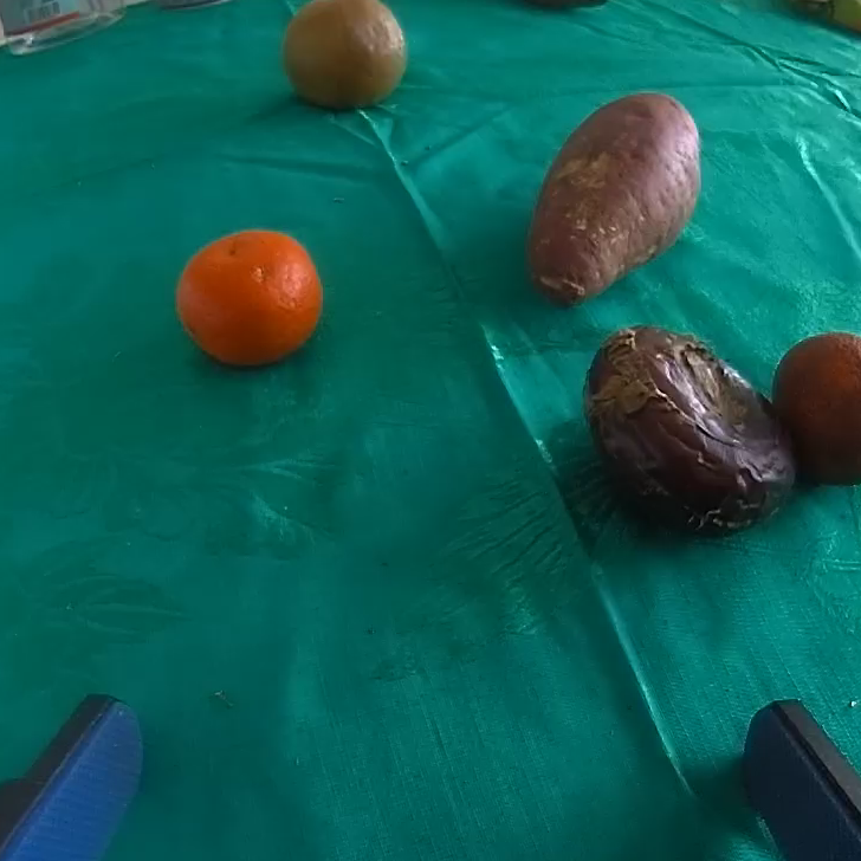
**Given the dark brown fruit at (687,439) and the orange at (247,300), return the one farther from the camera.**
The orange lies farther out.

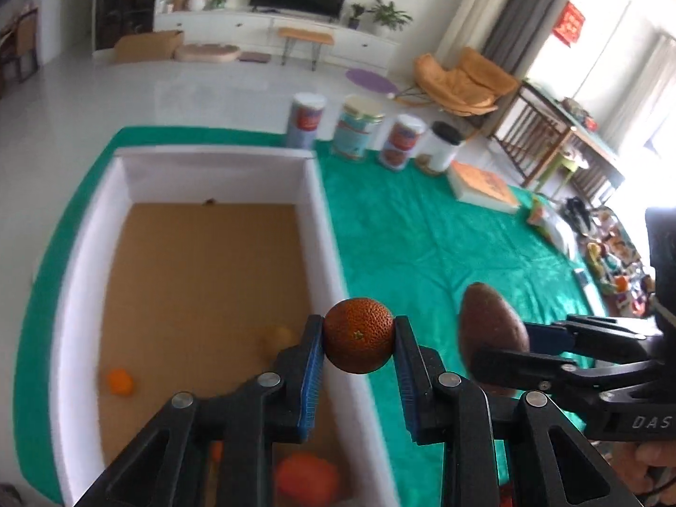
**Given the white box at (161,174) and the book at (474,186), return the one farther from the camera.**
The book lies farther out.

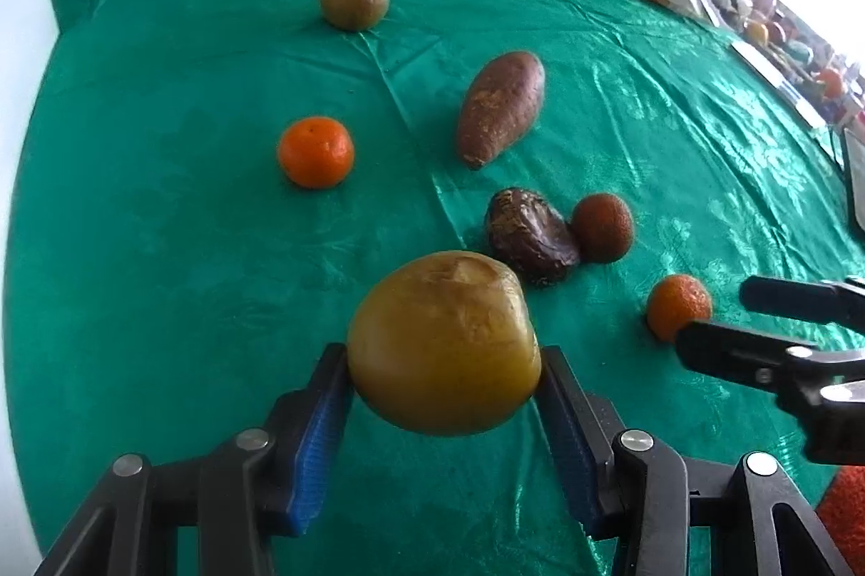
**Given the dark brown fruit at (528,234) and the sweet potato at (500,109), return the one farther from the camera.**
The sweet potato lies farther out.

